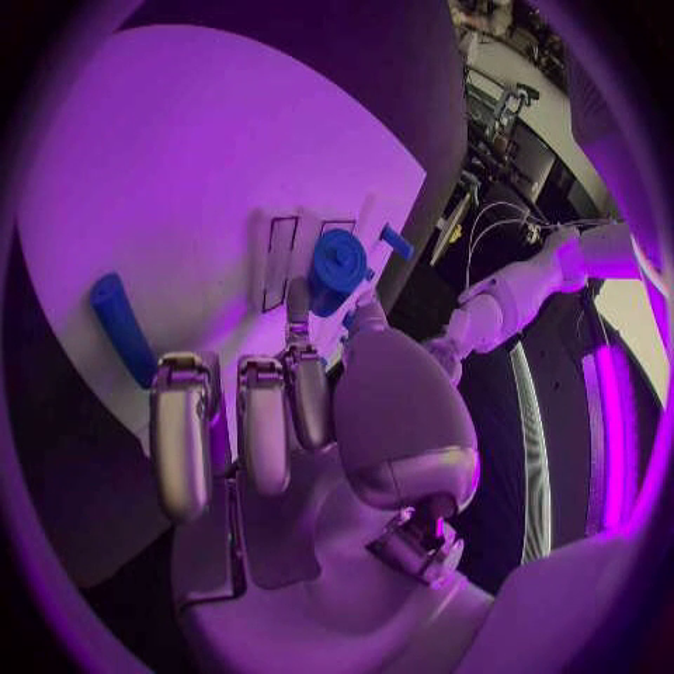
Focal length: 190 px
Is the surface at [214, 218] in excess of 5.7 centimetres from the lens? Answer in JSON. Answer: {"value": true}
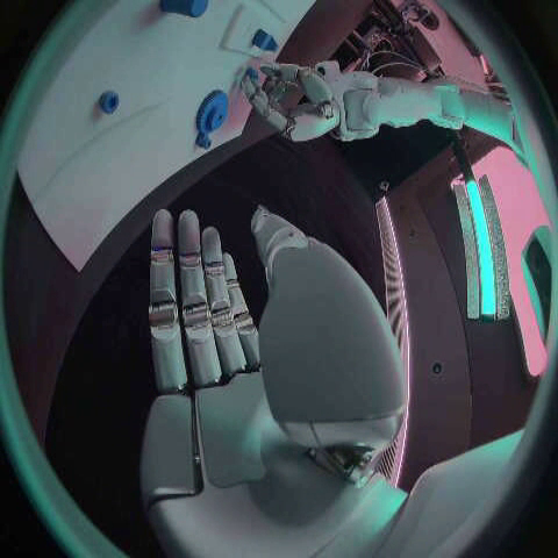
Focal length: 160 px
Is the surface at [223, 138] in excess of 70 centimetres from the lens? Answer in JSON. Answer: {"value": false}
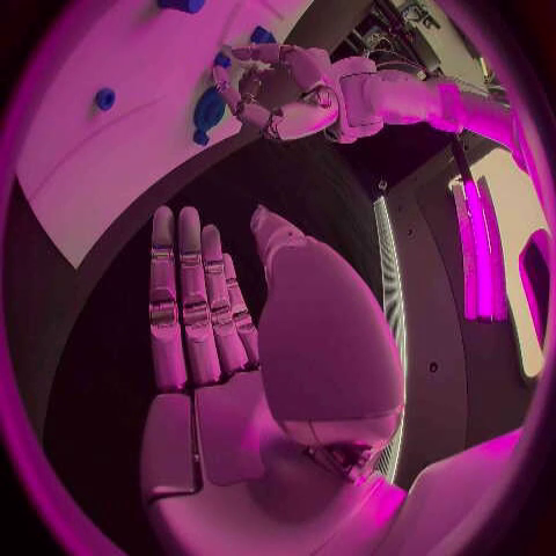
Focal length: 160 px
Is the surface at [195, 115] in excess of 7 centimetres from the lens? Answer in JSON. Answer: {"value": true}
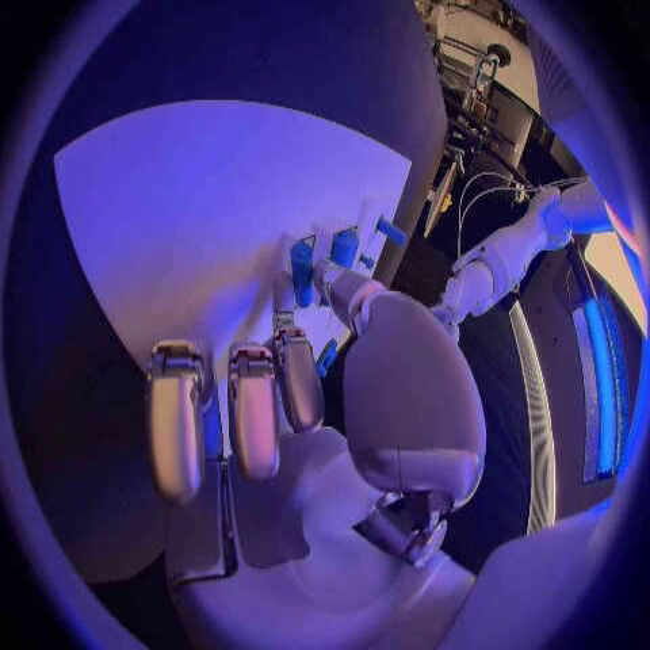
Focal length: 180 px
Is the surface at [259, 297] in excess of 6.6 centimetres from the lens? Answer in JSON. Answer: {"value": true}
